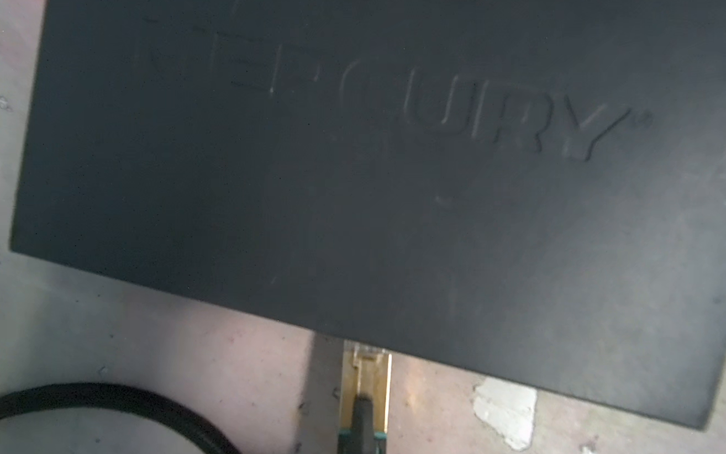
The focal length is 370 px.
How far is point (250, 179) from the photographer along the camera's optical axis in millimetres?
85

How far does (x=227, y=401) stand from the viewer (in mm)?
105

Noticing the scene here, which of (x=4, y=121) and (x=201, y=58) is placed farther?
(x=4, y=121)

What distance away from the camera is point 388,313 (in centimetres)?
8.0

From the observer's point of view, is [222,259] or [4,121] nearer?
[222,259]

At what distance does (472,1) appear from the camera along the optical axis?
0.084 metres

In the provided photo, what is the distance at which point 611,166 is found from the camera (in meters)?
0.079

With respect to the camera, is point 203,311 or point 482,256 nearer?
point 482,256

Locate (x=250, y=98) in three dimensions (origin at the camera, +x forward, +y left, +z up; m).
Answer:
(0.087, 0.026, 0.026)

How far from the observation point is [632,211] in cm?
7.8

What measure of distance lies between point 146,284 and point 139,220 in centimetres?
1.4

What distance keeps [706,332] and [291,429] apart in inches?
3.96

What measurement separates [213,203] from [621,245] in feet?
0.289

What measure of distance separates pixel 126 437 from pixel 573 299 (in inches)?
5.11

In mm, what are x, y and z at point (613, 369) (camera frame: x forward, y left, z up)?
(75, -51, -28)

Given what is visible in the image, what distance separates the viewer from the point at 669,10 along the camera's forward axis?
0.268 feet

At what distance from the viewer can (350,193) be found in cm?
8.3
